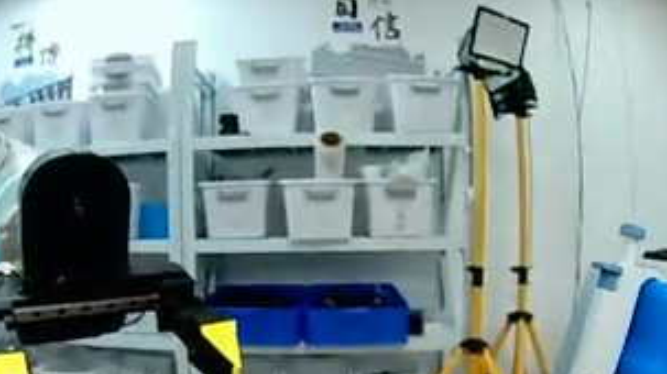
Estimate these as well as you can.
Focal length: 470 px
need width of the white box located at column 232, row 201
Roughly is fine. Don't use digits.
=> Twenty-five centimetres.
